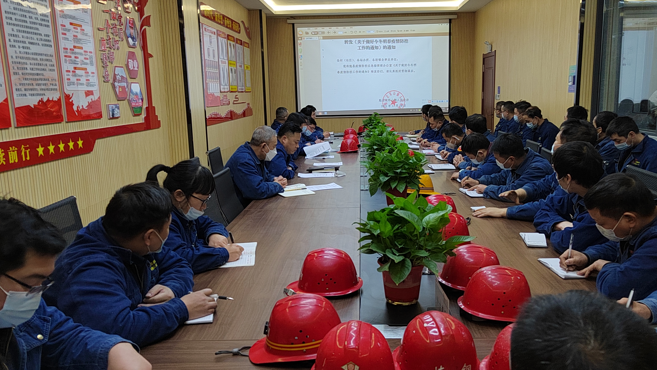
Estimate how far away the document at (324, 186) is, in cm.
413.7
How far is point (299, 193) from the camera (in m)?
3.924
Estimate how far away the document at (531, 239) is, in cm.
261.5
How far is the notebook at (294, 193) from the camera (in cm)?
392.9
